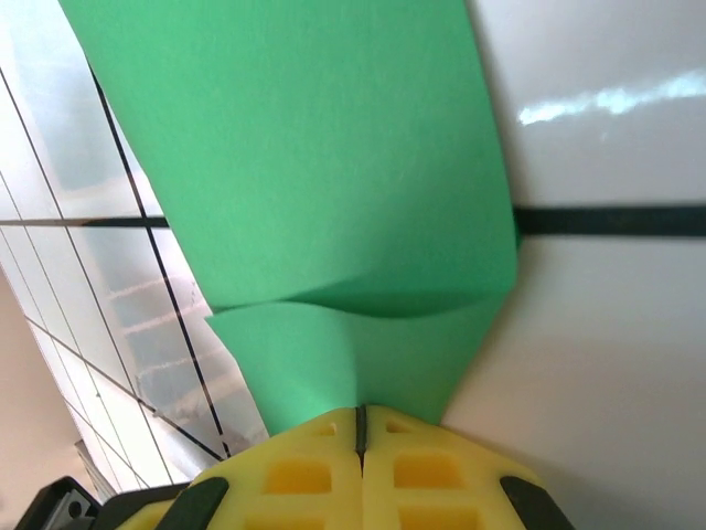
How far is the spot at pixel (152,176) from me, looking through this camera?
0.118 meters

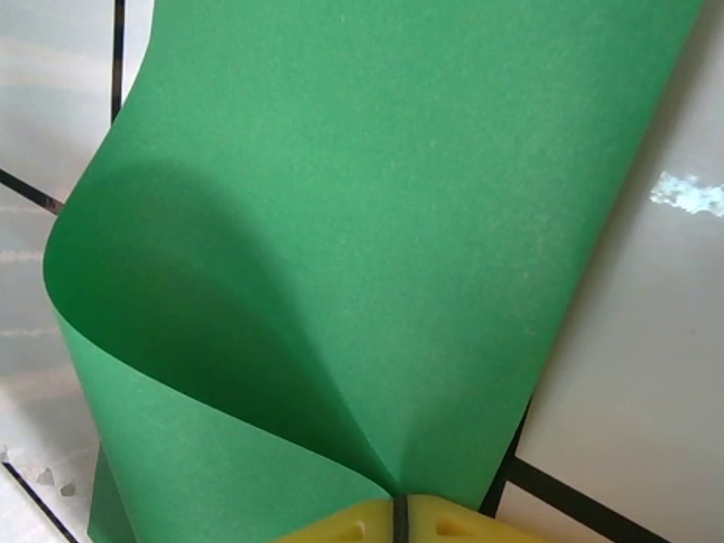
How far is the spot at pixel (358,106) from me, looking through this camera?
0.084 meters

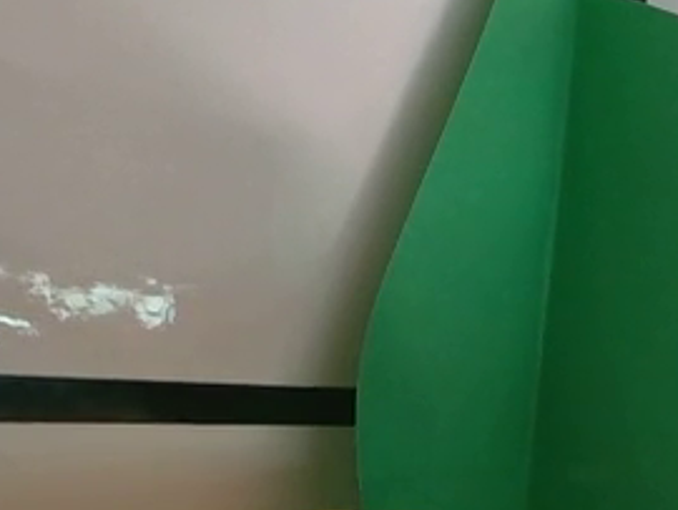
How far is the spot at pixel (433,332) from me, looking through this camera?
0.106 meters

